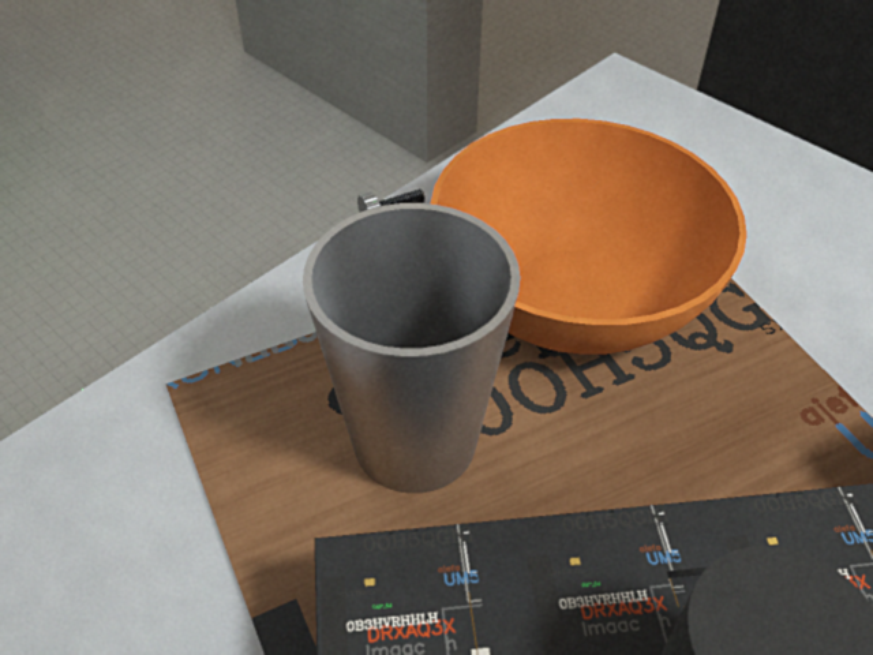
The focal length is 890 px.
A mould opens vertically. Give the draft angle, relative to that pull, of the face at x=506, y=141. 11 degrees
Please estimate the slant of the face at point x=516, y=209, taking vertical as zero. 41 degrees
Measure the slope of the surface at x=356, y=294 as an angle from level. 83 degrees
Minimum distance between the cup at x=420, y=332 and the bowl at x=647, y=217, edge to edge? 14 mm
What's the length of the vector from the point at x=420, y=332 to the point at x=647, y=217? 146 mm
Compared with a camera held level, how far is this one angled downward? 48 degrees
